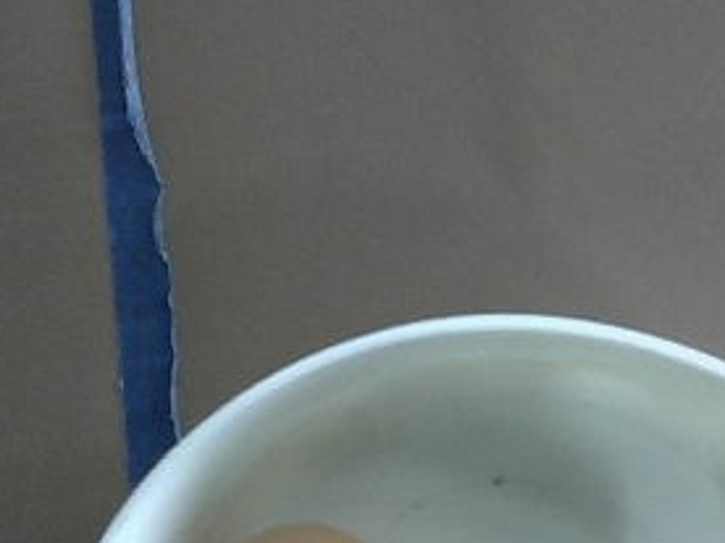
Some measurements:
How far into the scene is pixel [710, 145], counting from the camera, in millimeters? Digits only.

190

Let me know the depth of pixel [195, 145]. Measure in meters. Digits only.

0.201

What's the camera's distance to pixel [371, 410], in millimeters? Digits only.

184

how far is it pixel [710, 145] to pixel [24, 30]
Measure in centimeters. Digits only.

11.4

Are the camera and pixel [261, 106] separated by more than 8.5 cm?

yes

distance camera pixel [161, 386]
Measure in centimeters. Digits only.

20.5

